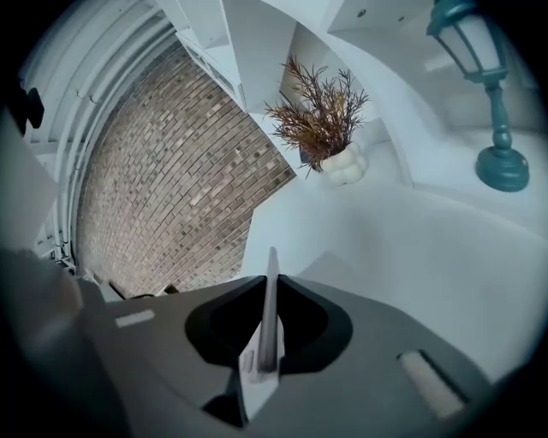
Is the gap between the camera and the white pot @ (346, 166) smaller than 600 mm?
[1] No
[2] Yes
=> 2
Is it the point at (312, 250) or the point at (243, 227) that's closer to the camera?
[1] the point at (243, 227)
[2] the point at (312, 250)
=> 2
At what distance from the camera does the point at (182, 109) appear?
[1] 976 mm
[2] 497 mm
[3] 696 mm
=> 3
